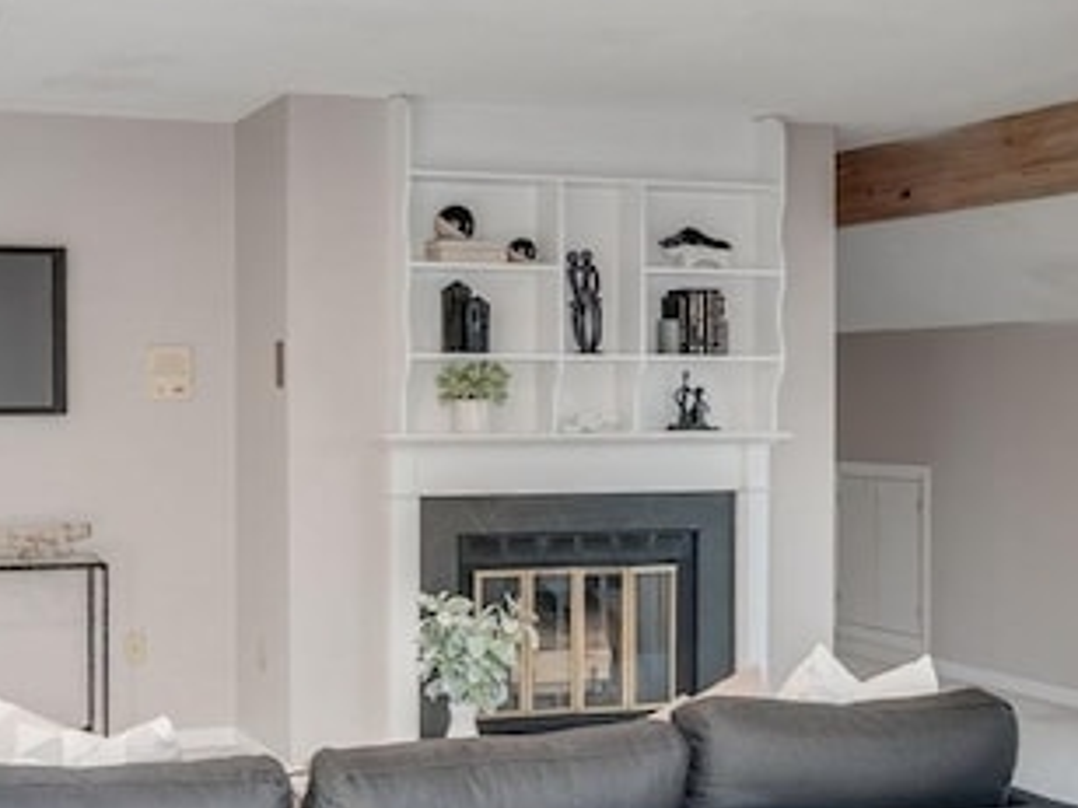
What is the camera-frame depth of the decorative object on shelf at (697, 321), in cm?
616.8
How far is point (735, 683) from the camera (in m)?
3.377
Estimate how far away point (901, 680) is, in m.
3.281
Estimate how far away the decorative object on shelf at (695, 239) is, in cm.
616.4
